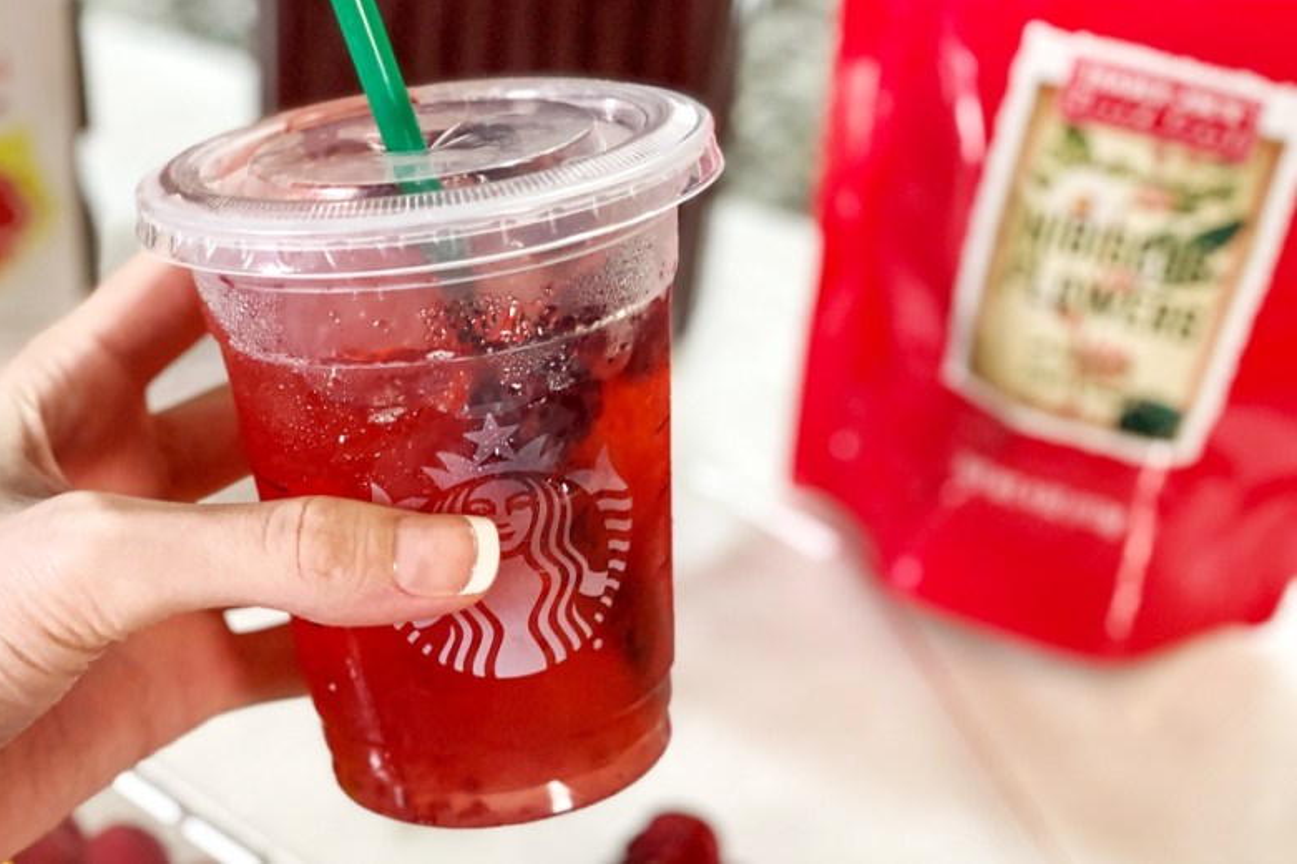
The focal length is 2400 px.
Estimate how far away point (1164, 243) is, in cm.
52.7
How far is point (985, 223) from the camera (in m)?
0.552
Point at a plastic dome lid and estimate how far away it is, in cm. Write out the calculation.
Location: (435, 191)
Edges: (140, 218), (716, 147)
Apparent span = √((716 − 140)² + (218 − 147)²) = 580 px
Physical span ≈ 9.5 cm
Distance = focal length × physical span ÷ apparent span = 2400 × 9.5 ÷ 580 = 39.3 cm
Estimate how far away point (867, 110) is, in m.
0.573
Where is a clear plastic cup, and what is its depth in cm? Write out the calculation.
Location: (465, 411)
Edges: (416, 95), (537, 814)
Apparent span = √((537 − 416)² + (814 − 95)²) = 729 px
Physical span ≈ 12.2 cm
Distance = focal length × physical span ÷ apparent span = 2400 × 12.2 ÷ 729 = 40.2 cm
